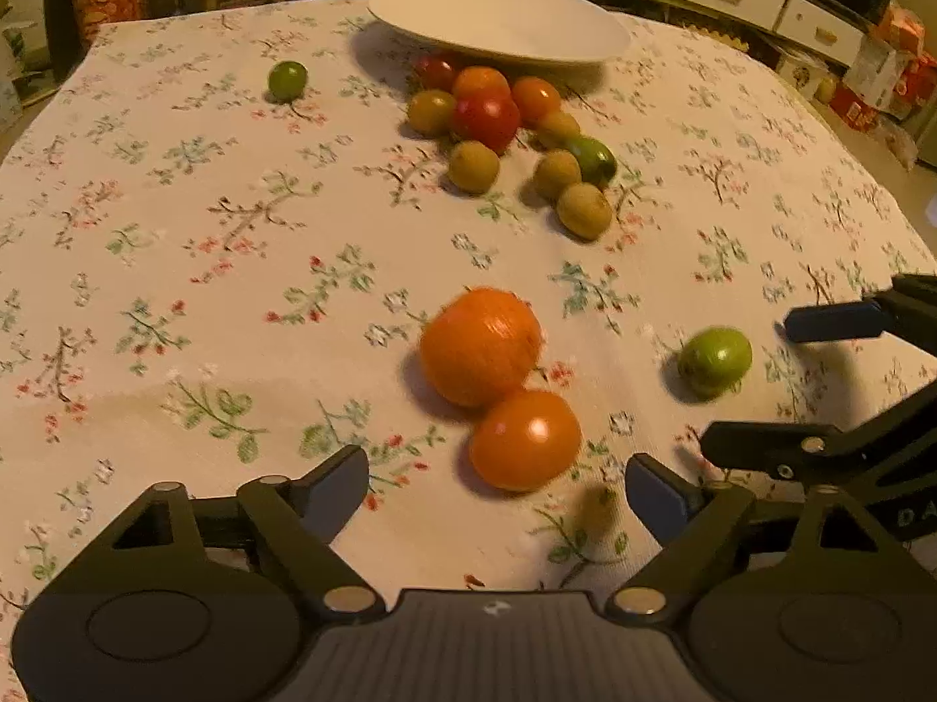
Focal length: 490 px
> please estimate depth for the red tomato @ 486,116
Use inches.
roughly 9.7 in
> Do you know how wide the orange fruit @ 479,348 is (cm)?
roughly 4.3 cm
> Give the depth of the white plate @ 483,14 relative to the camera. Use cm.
roughly 37.1 cm
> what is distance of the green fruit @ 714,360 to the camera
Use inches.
roughly 7.1 in
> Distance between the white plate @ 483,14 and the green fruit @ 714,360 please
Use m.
roughly 0.369 m
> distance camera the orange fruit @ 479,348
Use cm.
roughly 15.9 cm
